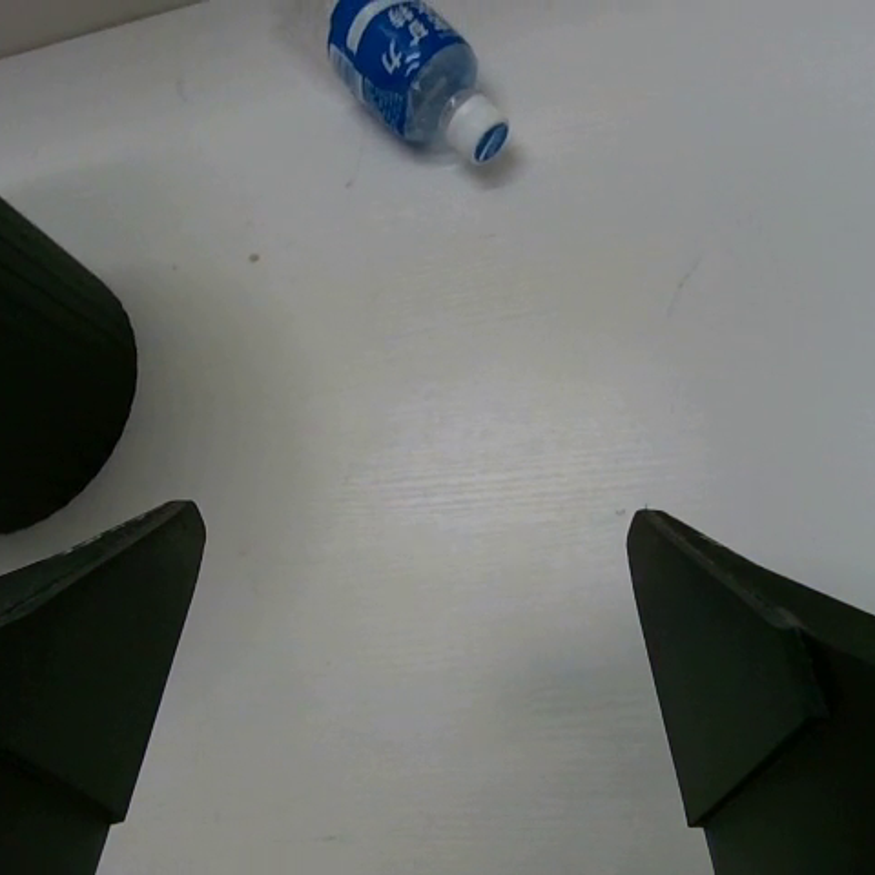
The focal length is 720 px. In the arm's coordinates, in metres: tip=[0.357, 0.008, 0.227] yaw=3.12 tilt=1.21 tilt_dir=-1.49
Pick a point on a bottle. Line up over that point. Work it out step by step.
Bottle: at (403, 62)
Spot straight below the gripper: (539, 615)
Gap right in the image ≈ -0.055 m
Gap up in the image ≈ 0.285 m
Image right, in the arm's axes = (cos(yaw), sin(yaw)) = (cos(3.12), sin(3.12)) = (-1.000, 0.022)
Image up, in the arm's axes = (-sin(yaw), cos(yaw)) = (-0.022, -1.000)
Move = gap right × image right + gap up × image up = -0.055 × (-1.000, 0.022) + 0.285 × (-0.022, -1.000) = (0.049, -0.286) m
New position = tip + move = (0.357, 0.008) + (0.049, -0.286) = (0.406, -0.278) m
Distance to move = √(0.049² + (-0.286)²) = 0.290 m
Lined up before moving (within 0.02 m)? 0.290 ≥ 0.02, so no
